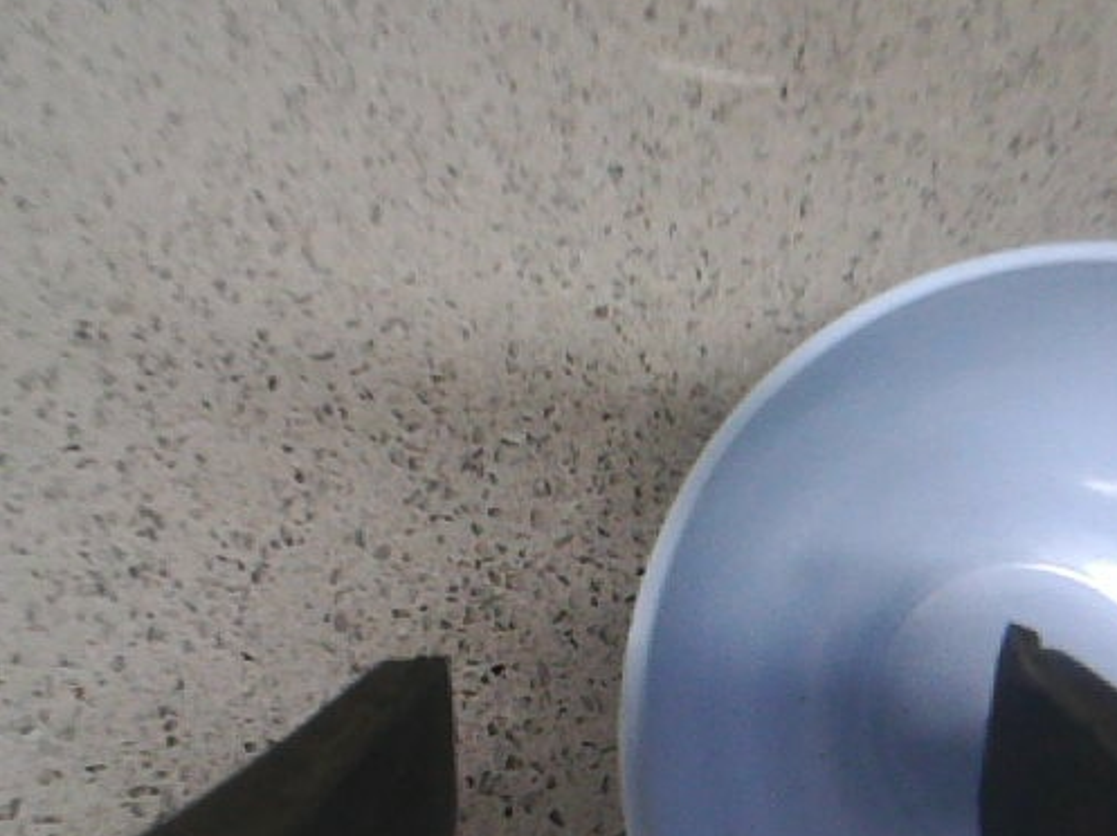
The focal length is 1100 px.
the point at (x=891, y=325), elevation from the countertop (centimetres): 5.3
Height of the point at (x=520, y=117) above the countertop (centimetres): 0.0
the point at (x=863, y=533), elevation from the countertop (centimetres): 1.6
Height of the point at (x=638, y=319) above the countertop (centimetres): 0.0
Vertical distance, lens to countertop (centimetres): 20.0
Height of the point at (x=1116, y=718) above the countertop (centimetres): 10.5
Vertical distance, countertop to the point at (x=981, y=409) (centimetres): 2.8
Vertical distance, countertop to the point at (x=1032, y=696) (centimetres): 9.6
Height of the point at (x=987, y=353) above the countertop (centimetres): 3.9
